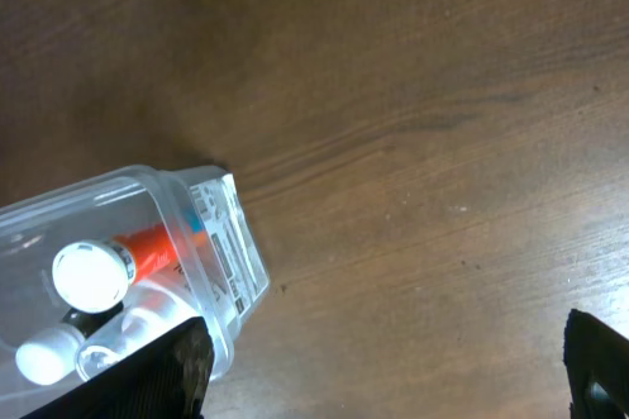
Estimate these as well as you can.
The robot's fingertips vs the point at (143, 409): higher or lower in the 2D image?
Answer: higher
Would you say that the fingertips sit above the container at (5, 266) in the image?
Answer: no
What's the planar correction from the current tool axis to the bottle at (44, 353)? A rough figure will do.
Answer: 0.19 m to the left, then 0.11 m down
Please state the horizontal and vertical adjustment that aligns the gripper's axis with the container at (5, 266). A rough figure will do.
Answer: 0.33 m to the left, then 0.14 m down
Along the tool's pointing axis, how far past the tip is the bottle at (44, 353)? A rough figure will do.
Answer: 0.10 m
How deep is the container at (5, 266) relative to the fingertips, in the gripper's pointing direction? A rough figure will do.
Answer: 0.23 m
